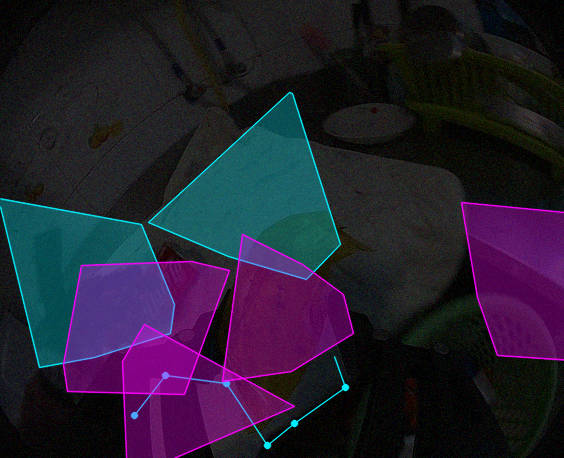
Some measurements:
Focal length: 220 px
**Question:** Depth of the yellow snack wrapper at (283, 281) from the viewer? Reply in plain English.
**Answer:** The yellow snack wrapper at (283, 281) sits about 95mm away.

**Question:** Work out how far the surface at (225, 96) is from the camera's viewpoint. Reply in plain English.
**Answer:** I'd estimate 507mm.

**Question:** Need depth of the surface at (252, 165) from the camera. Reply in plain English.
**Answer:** Around 435mm.

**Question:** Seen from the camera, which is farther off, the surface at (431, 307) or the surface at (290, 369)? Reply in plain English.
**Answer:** The surface at (431, 307) is the more distant one.

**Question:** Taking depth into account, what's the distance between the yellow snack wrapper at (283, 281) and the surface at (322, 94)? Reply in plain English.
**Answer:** I get 588mm.

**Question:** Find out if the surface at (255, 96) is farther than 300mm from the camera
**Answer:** yes

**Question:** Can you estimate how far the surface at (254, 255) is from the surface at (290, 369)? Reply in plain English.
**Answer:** Straight line: 56mm.

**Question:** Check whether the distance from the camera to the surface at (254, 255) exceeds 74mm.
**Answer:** yes

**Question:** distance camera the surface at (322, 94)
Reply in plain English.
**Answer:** It's about 492mm away.

